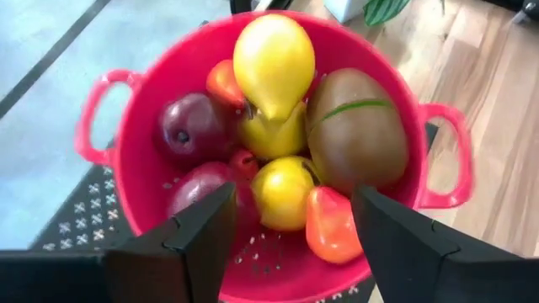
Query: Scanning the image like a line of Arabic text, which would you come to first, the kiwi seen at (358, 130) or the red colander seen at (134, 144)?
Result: The kiwi
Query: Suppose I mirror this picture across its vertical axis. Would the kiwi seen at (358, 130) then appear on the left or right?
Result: Left
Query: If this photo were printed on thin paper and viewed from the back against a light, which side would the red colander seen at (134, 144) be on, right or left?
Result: Right
